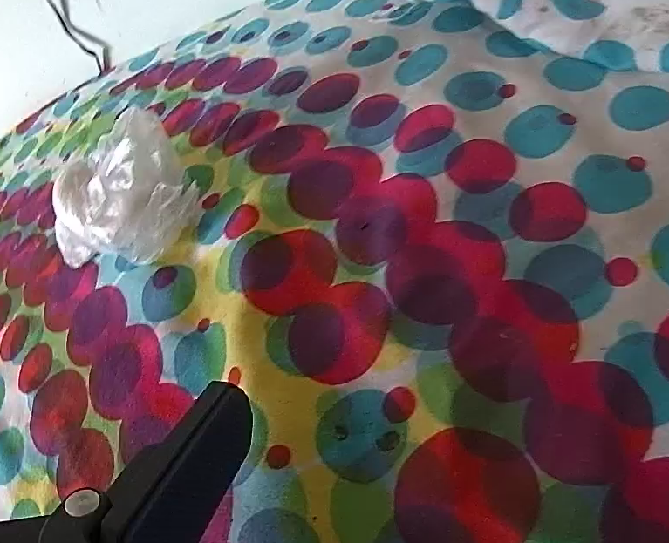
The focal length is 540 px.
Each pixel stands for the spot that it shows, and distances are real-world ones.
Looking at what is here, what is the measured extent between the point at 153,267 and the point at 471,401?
13.0cm

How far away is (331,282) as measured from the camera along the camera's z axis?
0.523 feet

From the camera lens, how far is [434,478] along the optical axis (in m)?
0.115

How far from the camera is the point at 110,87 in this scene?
0.328 m

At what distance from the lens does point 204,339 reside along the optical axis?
0.167m

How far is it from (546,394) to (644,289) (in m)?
0.038

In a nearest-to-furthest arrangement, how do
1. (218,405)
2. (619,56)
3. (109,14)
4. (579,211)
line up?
(218,405) < (579,211) < (619,56) < (109,14)

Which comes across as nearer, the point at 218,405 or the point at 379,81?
the point at 218,405

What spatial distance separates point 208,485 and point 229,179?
13.4cm

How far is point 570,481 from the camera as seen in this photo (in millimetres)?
102

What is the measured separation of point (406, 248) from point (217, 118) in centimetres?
13.2

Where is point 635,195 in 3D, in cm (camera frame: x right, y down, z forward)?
(8.5, -2.1, 13.5)

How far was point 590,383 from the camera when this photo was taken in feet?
0.370

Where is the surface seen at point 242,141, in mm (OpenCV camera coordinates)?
(-40, -53, 220)

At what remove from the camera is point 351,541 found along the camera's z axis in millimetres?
113

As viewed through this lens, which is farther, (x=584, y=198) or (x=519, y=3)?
(x=519, y=3)

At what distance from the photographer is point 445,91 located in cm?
19.1

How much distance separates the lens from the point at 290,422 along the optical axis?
13.6cm

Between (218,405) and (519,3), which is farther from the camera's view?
(519,3)

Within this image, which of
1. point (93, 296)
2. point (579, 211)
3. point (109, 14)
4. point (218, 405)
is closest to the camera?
point (218, 405)

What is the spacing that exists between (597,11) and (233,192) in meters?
0.156

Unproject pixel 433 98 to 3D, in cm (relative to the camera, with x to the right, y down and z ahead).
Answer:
(3.6, -6.5, 19.1)

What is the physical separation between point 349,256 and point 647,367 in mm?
91
